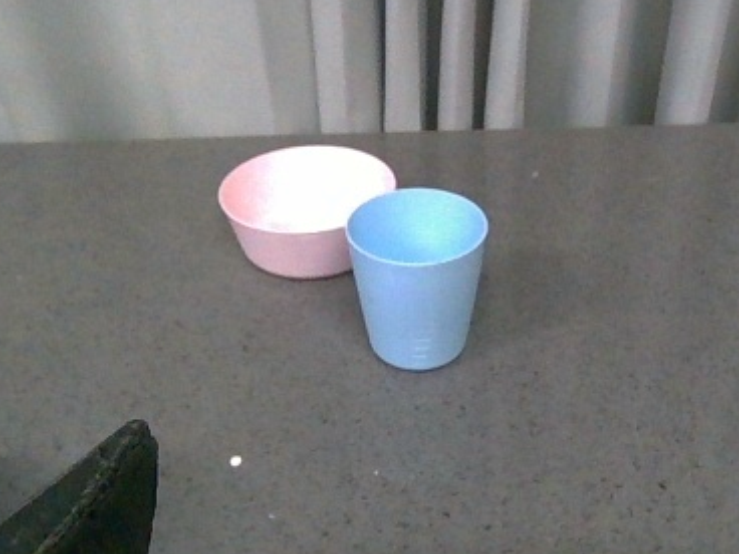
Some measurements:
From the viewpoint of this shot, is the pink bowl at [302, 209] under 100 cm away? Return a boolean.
true
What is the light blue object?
It is a plain cup that tapers towards its base.
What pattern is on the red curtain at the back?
The curtain at the back is pale grey or white rather than red, and it looks plain.
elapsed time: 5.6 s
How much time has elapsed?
5.6 seconds
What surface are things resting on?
They are on a grey-brown speckled surface.
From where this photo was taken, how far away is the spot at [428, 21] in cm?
66.8 cm
